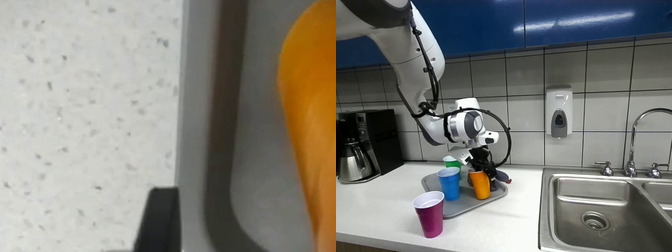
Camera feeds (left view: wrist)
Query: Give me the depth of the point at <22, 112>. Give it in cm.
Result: 24 centimeters
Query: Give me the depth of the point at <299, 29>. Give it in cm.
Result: 20 centimeters
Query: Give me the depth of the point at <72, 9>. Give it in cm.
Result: 22 centimeters
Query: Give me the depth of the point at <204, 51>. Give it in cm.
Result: 20 centimeters
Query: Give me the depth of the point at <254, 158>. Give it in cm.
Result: 23 centimeters
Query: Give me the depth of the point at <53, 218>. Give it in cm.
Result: 26 centimeters
